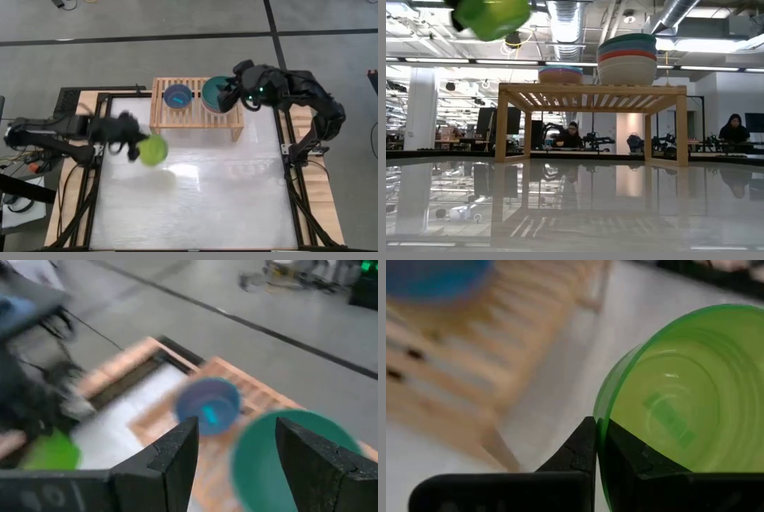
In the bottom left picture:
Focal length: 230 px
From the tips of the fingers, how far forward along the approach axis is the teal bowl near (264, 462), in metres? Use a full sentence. Measured along the approach axis, the fingertips are short of the teal bowl near (264, 462) by 0.154m.
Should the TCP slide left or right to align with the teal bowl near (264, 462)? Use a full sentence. Relative to the gripper, the teal bowl near (264, 462) is on the right.
